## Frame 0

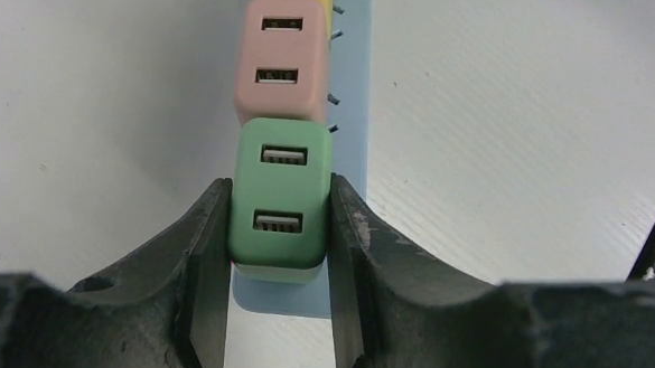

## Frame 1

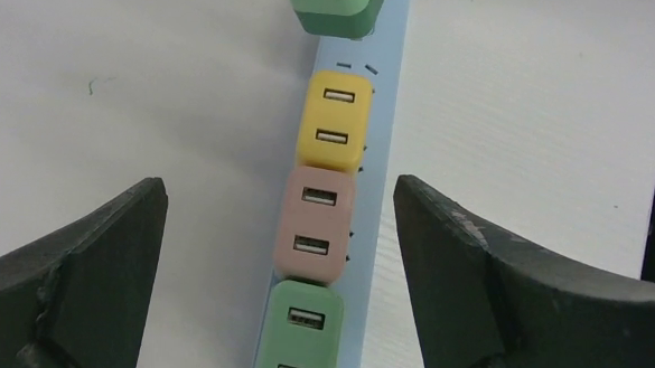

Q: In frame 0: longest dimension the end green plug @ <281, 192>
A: ~3.9 cm
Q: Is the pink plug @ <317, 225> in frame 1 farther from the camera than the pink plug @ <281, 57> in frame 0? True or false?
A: true
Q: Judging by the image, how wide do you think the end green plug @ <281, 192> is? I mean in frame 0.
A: ~2.4 cm
